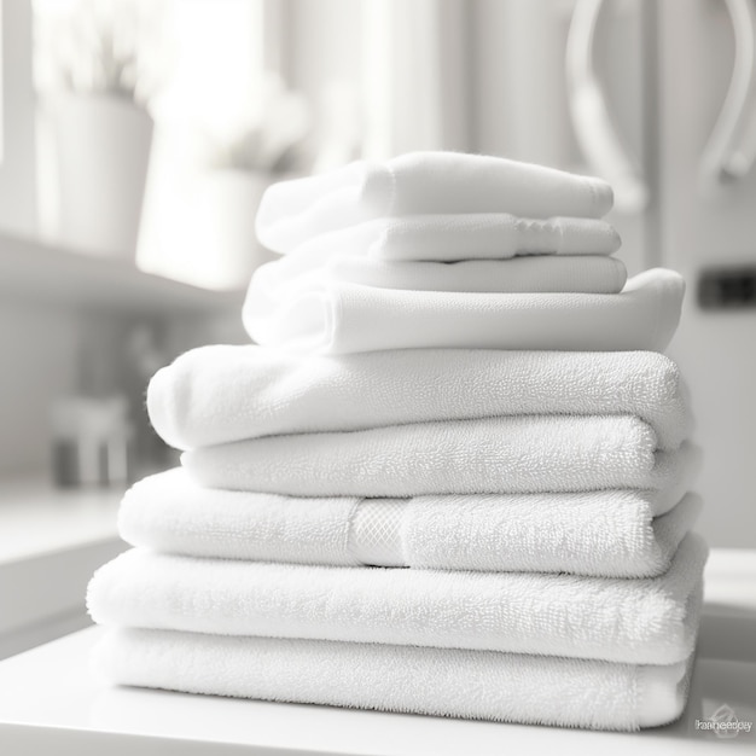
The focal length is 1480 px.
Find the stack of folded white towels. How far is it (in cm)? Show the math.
Location: (426, 463)
Opposite edges: (141, 685), (658, 269)
Apparent size = √((658 − 141)² + (685 − 269)²) = 664 px
Actual size ≈ 34.0 cm
Depth = focal length × actual size / apparent size = 1480 × 34.0 / 664 = 75.8 cm
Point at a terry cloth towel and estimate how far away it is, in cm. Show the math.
Location: (411, 606)
Opposite edges: (87, 592), (696, 616)
Apparent size = √((696 − 87)² + (616 − 592)²) = 609 px
Actual size ≈ 30.2 cm
Depth = focal length × actual size / apparent size = 1480 × 30.2 / 609 = 73.4 cm
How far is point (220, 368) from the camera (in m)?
0.781
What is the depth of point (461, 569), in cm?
73.9
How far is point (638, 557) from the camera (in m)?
0.698
